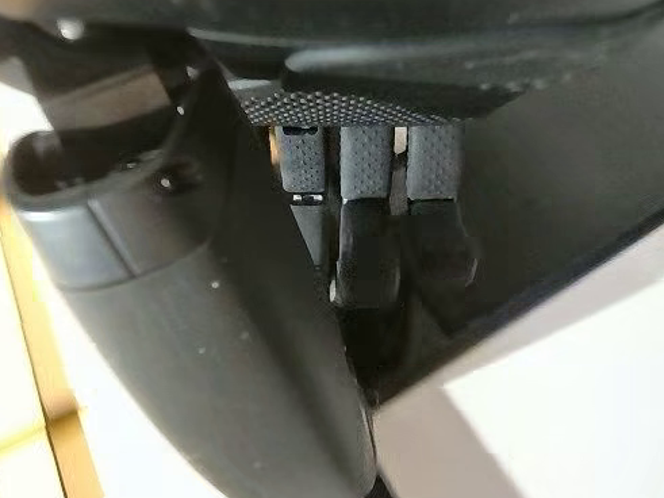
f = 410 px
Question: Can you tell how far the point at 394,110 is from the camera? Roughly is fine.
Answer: About 9 centimetres from the camera.

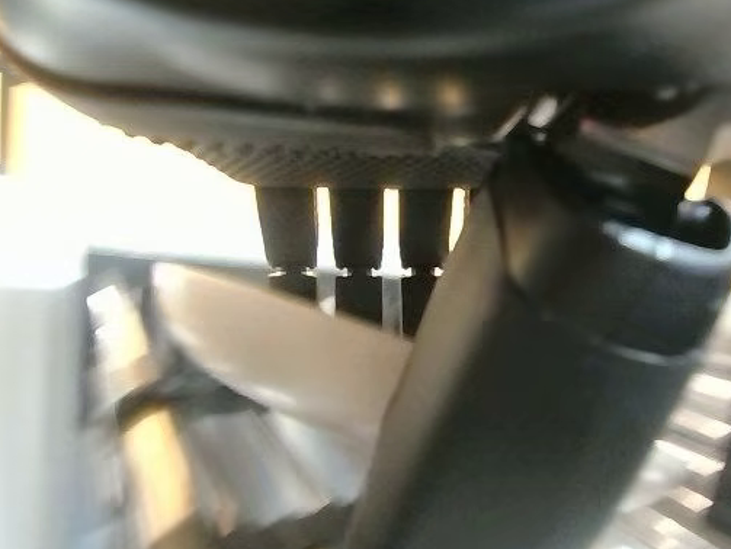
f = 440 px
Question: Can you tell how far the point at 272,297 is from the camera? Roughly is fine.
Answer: About 10 centimetres from the camera.

